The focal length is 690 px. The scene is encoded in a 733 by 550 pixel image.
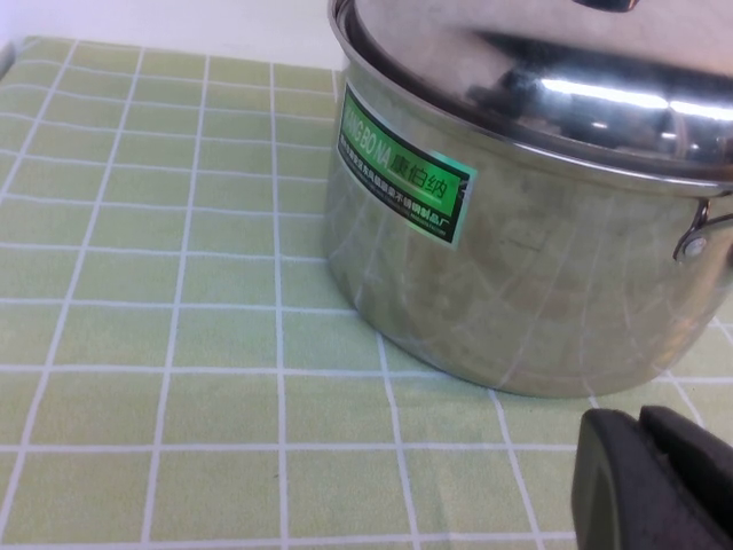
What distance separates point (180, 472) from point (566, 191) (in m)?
0.181

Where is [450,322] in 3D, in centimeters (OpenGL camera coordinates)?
(4.0, -1.8, -31.4)

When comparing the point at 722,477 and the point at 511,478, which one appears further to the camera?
the point at 511,478

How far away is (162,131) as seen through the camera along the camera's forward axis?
0.470m

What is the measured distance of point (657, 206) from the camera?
255mm

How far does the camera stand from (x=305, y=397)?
1.013 ft

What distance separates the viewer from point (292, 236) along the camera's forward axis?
40.0 cm

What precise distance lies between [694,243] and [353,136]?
14.8 centimetres

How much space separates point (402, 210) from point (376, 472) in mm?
110

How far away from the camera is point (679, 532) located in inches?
2.98

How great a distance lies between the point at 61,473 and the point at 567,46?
0.803 ft

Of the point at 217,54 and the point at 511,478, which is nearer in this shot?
the point at 511,478

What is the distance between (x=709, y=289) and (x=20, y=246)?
13.13 inches

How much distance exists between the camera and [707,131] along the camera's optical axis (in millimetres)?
243

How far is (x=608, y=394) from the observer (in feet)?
1.113

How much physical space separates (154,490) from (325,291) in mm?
141

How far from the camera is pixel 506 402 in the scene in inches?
12.78

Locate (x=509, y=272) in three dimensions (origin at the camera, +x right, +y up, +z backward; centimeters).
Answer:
(6.1, 0.5, -28.5)

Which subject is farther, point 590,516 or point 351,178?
point 351,178

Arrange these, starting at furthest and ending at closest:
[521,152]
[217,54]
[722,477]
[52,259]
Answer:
[217,54], [52,259], [521,152], [722,477]

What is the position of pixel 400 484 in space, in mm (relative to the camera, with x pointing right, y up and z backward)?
(15, -81, -281)

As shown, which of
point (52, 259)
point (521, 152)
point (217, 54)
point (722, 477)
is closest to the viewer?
point (722, 477)

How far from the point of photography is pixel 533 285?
11.31 inches
